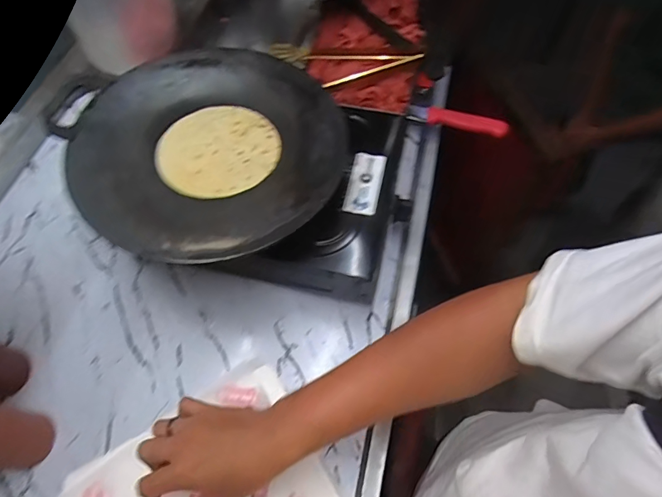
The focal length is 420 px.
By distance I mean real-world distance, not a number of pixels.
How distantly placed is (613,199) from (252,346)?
5.140 ft

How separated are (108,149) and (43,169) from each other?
233 mm

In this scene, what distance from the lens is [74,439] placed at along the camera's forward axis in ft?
1.571

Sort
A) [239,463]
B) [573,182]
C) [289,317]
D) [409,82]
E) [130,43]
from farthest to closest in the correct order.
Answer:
[573,182], [130,43], [409,82], [289,317], [239,463]

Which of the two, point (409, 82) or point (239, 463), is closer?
point (239, 463)

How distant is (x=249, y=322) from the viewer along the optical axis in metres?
0.541

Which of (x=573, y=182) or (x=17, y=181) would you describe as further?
(x=573, y=182)

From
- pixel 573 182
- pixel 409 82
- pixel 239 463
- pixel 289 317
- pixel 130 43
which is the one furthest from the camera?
pixel 573 182

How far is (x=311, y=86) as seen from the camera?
561 millimetres

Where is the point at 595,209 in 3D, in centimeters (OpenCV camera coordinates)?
(100.1, -14.7, 159.0)

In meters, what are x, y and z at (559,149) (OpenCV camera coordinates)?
(0.813, -0.353, 1.492)

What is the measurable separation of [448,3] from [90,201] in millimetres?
1084

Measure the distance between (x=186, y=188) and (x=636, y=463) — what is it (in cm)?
45.9

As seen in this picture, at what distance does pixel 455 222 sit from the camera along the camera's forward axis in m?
1.601

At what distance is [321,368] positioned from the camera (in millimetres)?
517

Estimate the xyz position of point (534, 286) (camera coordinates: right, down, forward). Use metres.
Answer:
(0.163, 0.030, 0.336)

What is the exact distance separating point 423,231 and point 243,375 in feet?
1.029

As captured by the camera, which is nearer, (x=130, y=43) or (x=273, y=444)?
(x=273, y=444)

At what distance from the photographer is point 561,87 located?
132.7 centimetres

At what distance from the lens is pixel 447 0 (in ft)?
3.640

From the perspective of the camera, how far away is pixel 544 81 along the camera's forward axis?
4.400 feet

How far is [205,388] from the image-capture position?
504 mm

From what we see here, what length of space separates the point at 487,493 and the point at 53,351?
0.511m
